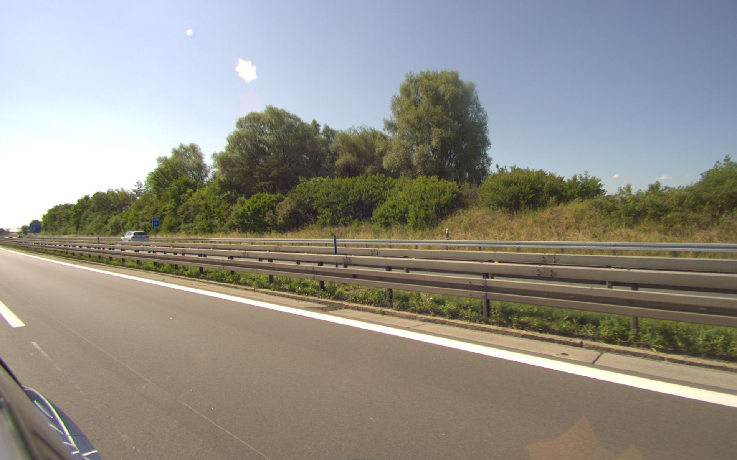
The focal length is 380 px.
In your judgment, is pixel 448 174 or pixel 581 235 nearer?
pixel 581 235

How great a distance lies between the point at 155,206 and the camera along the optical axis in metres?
69.4

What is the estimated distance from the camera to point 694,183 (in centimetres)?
2058

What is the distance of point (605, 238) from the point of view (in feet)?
63.9

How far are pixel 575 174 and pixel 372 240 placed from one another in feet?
48.4

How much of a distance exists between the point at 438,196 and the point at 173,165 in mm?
61189

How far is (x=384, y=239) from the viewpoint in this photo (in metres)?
28.4

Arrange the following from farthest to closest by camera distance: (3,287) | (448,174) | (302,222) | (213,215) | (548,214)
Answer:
1. (213,215)
2. (448,174)
3. (302,222)
4. (548,214)
5. (3,287)

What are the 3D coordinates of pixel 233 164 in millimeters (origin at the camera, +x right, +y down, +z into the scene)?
(-18006, -8749, 53346)

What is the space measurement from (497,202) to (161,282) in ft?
72.8

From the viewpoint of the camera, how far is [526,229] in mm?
23386

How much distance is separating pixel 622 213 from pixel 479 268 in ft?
63.4

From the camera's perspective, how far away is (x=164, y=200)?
68.1 m

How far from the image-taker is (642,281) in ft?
15.8

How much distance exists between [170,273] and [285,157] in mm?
41272

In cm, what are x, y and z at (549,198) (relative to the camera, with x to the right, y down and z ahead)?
(1237, -196, 2537)

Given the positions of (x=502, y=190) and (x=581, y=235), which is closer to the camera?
(x=581, y=235)

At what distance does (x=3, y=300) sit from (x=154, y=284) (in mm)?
3245

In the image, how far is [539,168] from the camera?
27.8 m

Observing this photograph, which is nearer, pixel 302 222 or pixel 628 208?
pixel 628 208

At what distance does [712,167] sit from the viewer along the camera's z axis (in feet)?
70.8

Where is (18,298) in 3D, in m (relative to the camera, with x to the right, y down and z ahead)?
(-8.04, 1.58, 8.94)

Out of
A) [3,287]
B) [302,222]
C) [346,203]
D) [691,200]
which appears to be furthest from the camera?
[302,222]
